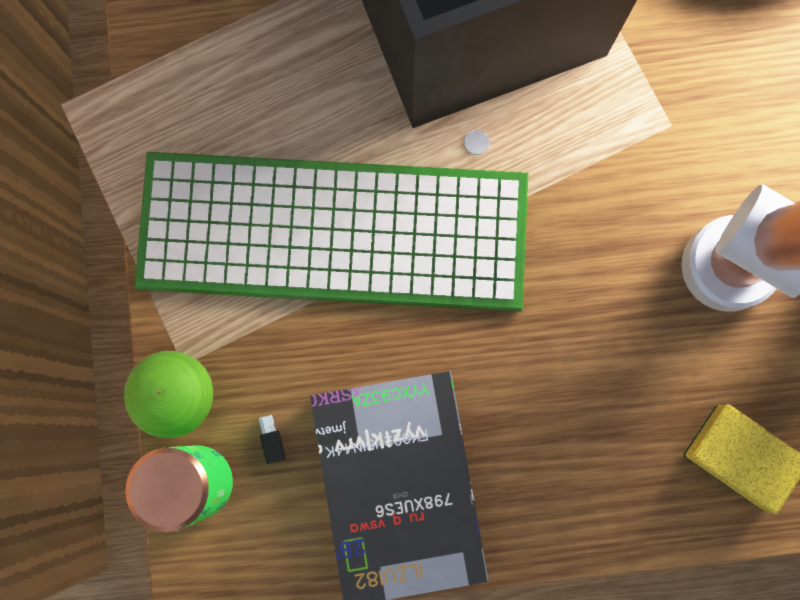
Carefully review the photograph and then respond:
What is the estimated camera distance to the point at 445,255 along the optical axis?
36.61 inches

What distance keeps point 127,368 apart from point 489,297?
0.853m

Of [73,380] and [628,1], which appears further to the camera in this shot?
[73,380]

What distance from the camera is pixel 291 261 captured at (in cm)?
92.7

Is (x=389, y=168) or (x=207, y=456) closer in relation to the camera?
(x=207, y=456)

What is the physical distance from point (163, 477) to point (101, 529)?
0.822m

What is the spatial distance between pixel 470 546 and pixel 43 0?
113.0cm

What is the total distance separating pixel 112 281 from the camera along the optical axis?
161.2 centimetres

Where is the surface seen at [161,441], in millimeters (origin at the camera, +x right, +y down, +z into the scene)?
(-218, 129, 923)

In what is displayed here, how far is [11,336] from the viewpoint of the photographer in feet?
4.160

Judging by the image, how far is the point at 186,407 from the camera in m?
0.863

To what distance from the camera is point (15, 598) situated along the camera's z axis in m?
1.190

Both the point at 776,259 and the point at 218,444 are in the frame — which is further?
the point at 218,444

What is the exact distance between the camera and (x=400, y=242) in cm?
92.9

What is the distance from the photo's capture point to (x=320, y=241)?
3.048 ft

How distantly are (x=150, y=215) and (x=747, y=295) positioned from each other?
548 mm

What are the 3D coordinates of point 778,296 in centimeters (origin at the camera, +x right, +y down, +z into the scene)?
(35.2, -0.3, 93.8)
